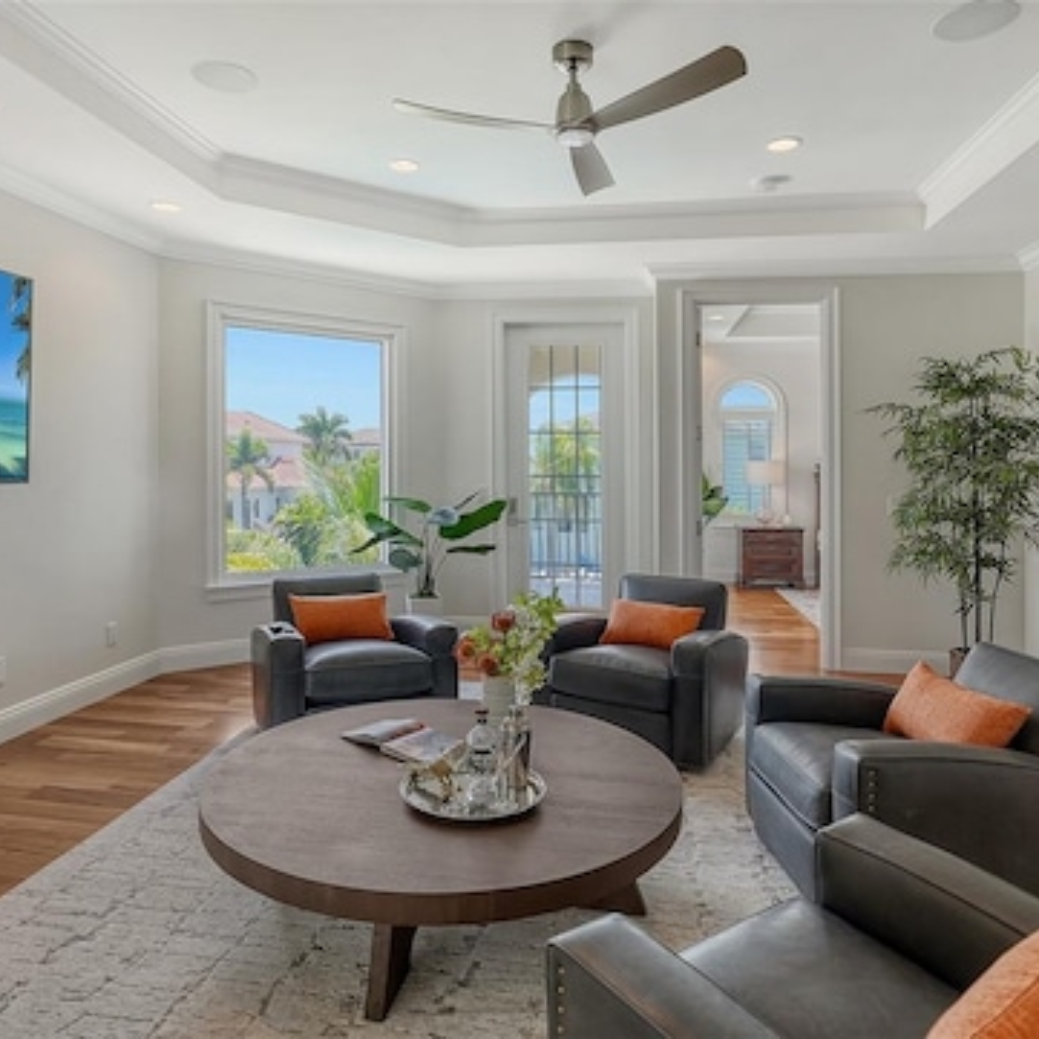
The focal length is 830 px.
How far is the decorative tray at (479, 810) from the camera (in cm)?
223.4
